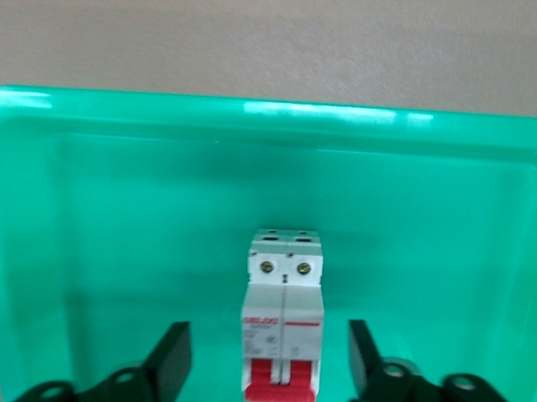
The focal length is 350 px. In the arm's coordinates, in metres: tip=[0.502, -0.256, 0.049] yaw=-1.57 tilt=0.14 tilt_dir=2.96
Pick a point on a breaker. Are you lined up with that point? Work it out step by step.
Breaker: at (282, 317)
Where the gripper would land: (268, 333)
Gap right in the image ~ 0.007 m
Gap up in the image ~ 0.014 m
Image right, in the arm's axes = (cos(yaw), sin(yaw)) = (cos(-1.57), sin(-1.57)) = (0.001, -1.000)
Image up, in the arm's axes = (-sin(yaw), cos(yaw)) = (1.000, 0.001)
Move = gap right * image right + gap up * image up = 0.007 * (0.001, -1.000) + 0.014 * (1.000, 0.001) = (0.014, -0.007) m
Goal = tip + move = (0.502, -0.256) + (0.014, -0.007) = (0.516, -0.263) m
Distance to move = sqrt(0.014**2 + (-0.007)**2) = 0.016 m
Lined up (within 0.02 m)? 0.016 < 0.02, so yes
